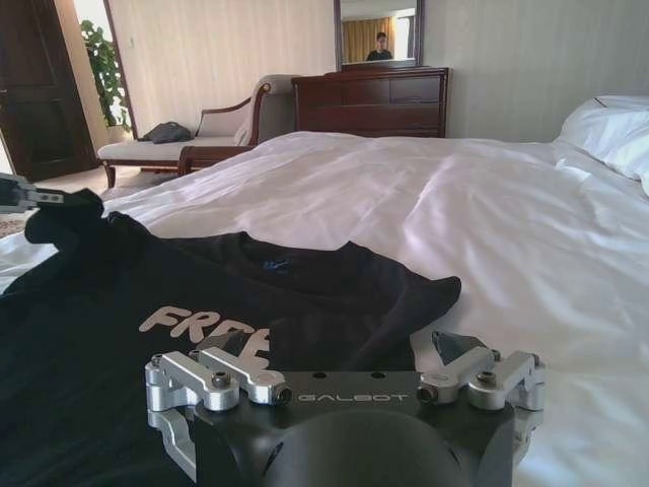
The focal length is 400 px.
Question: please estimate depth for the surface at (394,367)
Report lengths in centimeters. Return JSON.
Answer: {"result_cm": 32.5}

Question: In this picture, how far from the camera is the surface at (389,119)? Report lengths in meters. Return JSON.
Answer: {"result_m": 2.903}

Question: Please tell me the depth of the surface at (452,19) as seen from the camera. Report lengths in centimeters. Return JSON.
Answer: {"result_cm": 293.4}

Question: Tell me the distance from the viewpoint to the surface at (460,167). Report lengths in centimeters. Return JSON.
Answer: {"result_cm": 87.4}

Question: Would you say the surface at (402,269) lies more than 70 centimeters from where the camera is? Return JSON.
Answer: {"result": false}

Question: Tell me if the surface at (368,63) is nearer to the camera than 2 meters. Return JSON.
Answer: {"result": false}

